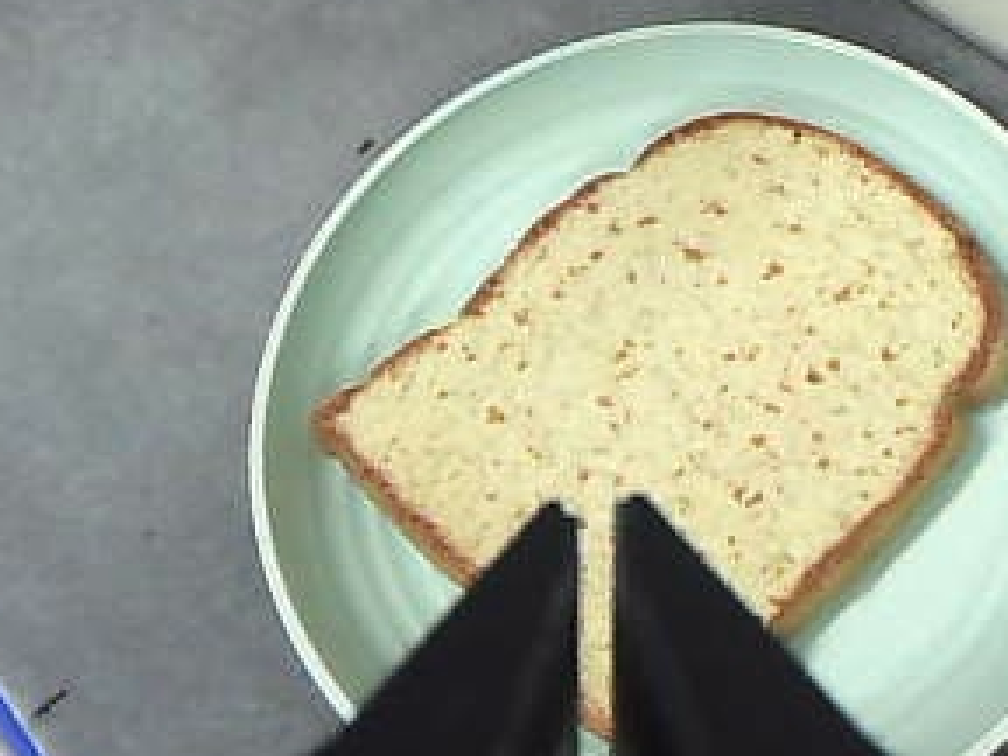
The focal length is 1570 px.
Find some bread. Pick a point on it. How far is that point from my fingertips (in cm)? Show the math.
Where the fingertips would meet: at (600, 545), depth ≈ 12.3 cm
Bread: at (750, 330), depth ≈ 36.4 cm
Forward = object depth - fingertip depth = 36.4 - 12.3 = 24.1 cm
Right of the fingertips ≈ 3.7 cm
Down from the fingertips ≈ 0.8 cm
Distance = sqrt(forward^2 + right^2 + down^2) = sqrt(24.1^2 + 3.7^2 + 0.8^2) = 24.4 cm
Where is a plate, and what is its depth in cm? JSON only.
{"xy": [946, 645], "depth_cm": 33.9}
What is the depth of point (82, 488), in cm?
39.5
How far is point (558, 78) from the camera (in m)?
0.405
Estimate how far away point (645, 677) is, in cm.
9.4
